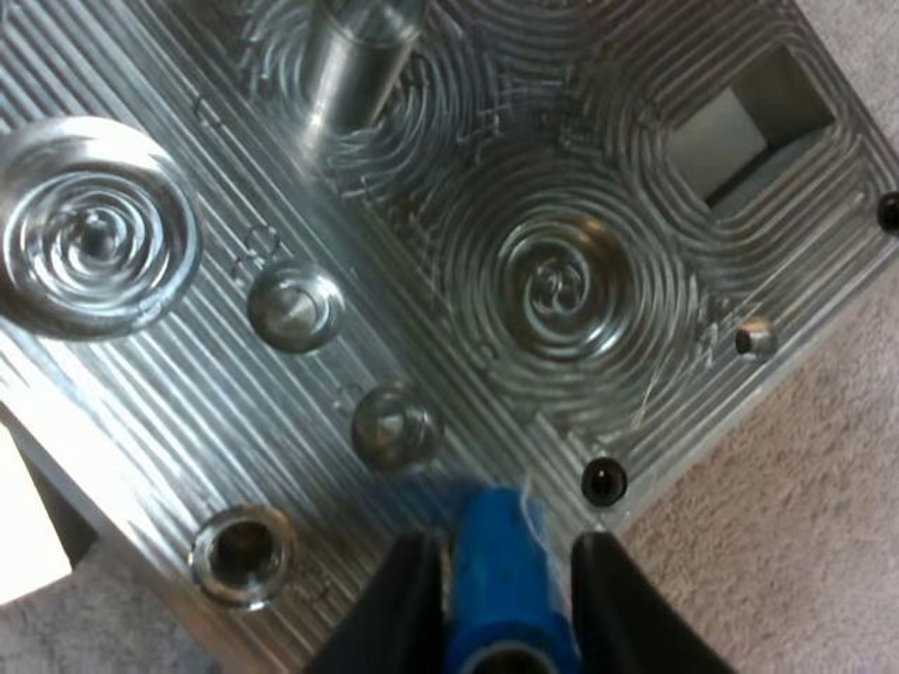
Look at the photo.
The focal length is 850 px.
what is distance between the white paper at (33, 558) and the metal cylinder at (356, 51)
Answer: approx. 12.2 cm
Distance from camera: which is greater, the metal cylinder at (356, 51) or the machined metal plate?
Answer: the machined metal plate
